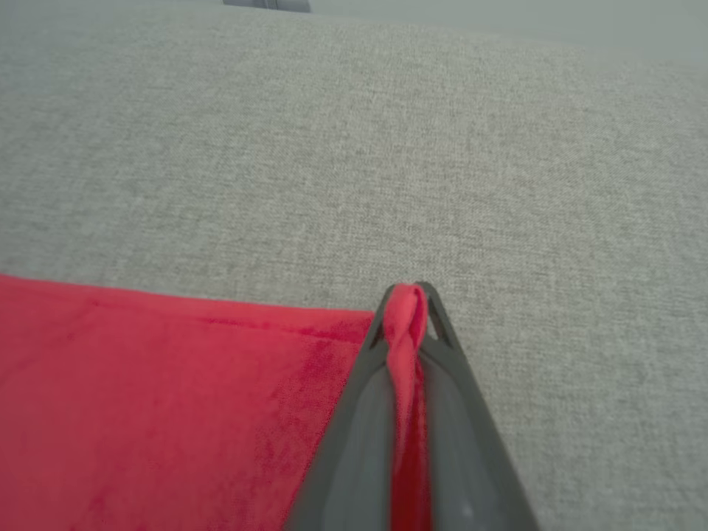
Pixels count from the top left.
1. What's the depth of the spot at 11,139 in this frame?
14.5 cm
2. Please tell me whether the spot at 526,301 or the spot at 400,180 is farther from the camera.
the spot at 400,180
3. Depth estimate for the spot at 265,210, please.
12.5 cm
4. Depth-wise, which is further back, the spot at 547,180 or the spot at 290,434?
the spot at 547,180
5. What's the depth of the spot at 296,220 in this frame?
12.3 cm
